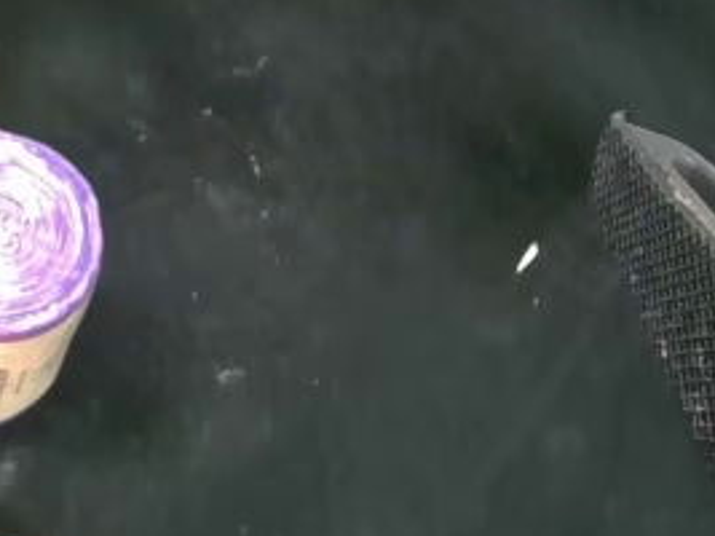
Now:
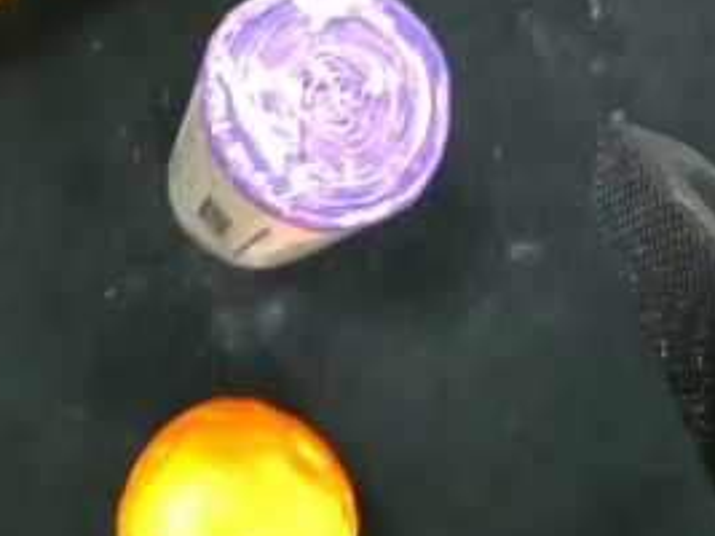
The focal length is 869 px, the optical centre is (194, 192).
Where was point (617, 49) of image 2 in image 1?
[278, 198]
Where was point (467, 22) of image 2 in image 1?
[151, 190]
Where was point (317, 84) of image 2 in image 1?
out of view
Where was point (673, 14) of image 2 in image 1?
[318, 167]
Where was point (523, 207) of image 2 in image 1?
[223, 338]
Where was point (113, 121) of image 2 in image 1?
out of view
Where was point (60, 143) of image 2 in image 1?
out of view
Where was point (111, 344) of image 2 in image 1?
out of view
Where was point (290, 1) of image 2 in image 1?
out of view
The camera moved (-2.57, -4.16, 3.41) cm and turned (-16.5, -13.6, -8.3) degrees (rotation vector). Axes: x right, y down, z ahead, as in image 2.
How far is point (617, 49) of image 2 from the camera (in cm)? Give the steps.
Same point in image 1: (278, 198)
Lens distortion: small
Corrected for the turn = (278, 198) rotated by (16.5, 13.6, 8.3) degrees = (521, -36)
Parallax in x = 521 − 617 = -96 px
Pixels from centre = 521 − 194 = 327 px
Depth = (focal length × move right − pixels from centre × move ahead) ÷ parallax = (869 × (-2.57) − 327 × 3.41) ÷ (-96) = (-2233.33 − 1115.07) ÷ (-96) = -3348.4 ÷ (-96) = 34.9 cm
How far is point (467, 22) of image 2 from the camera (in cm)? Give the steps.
Same point in image 1: (151, 190)
Lens distortion: small
Corrected for the turn = (151, 190) rotated by (16.5, 13.6, 8.3) degrees = (383, -61)
Parallax in x = 383 − 467 = -84 px
Pixels from centre = 383 − 194 = 189 px
Depth = (focal length × move right − pixels from centre × move ahead) ÷ parallax = (869 × (-2.57) − 189 × 3.41) ÷ (-84) = (-2233.33 − 644.49) ÷ (-84) = -2877.82 ÷ (-84) = 34.3 cm
